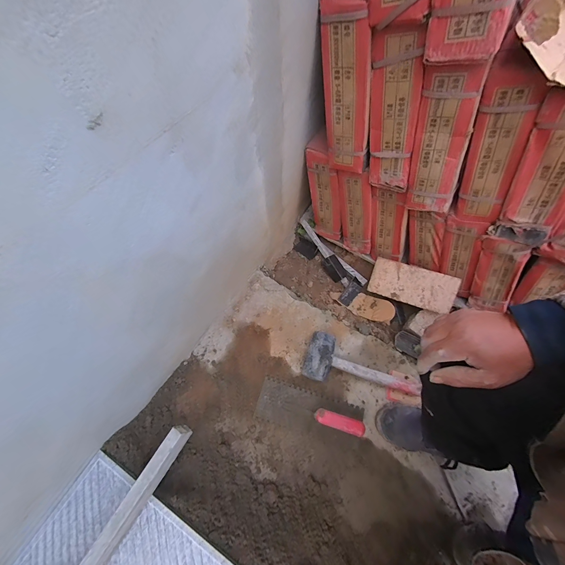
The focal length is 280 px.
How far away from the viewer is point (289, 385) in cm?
73.8

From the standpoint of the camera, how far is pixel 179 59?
299 millimetres

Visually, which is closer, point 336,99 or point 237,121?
point 237,121

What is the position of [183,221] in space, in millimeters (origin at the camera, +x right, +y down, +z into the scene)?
(-160, -98, 444)

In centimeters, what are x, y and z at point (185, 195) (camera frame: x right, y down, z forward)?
(-14.7, -13.2, 41.9)

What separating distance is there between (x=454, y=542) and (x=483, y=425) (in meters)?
0.412

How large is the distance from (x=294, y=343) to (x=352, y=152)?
0.514 m

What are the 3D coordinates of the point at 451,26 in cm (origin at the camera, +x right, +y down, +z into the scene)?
(23.9, -36.1, 39.0)

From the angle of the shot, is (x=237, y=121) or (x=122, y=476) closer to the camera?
(x=237, y=121)

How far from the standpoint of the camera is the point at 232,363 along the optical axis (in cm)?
75.6

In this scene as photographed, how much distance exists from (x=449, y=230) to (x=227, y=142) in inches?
22.99

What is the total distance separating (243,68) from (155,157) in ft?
0.612

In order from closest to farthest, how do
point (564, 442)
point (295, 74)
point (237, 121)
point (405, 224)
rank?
point (564, 442) < point (237, 121) < point (295, 74) < point (405, 224)

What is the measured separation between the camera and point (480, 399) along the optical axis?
15.24 inches

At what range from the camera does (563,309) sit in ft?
0.979

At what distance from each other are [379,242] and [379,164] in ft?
0.888

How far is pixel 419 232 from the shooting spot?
2.523 feet

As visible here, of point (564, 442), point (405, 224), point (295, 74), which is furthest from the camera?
point (405, 224)

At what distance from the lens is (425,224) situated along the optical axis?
73.9 cm

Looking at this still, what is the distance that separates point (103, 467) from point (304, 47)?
908 millimetres

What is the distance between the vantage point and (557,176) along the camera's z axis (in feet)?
1.648

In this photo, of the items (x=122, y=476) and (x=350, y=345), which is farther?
(x=350, y=345)

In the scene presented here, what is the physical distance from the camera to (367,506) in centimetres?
63.6
